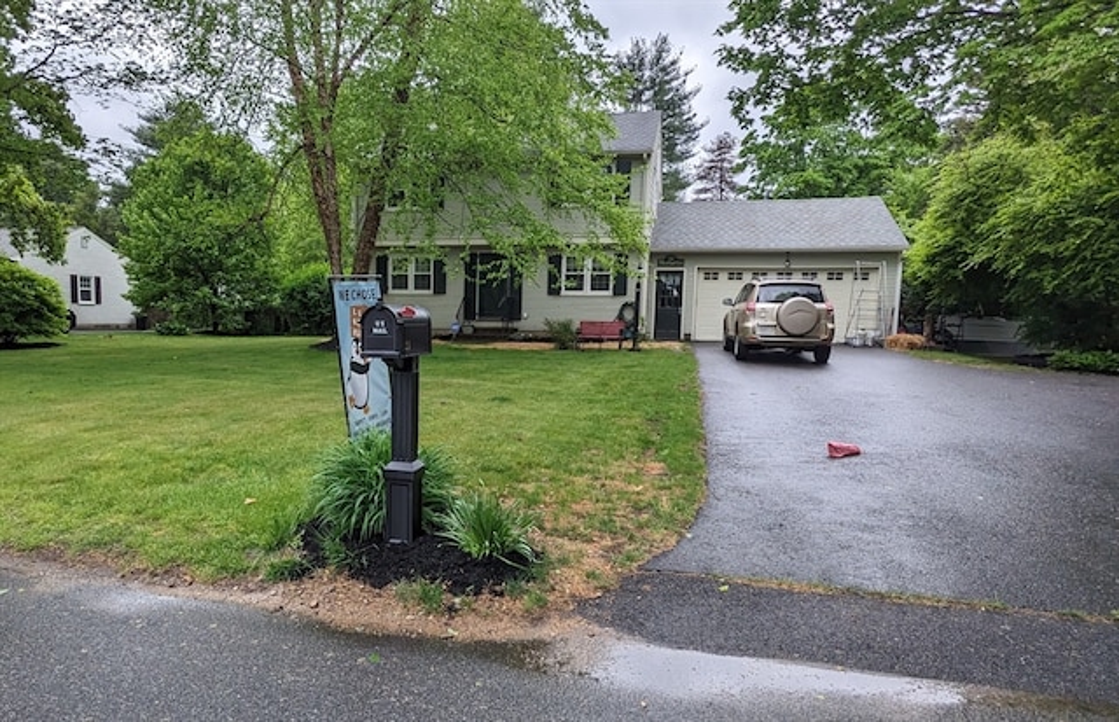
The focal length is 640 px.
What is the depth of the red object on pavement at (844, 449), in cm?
591.0
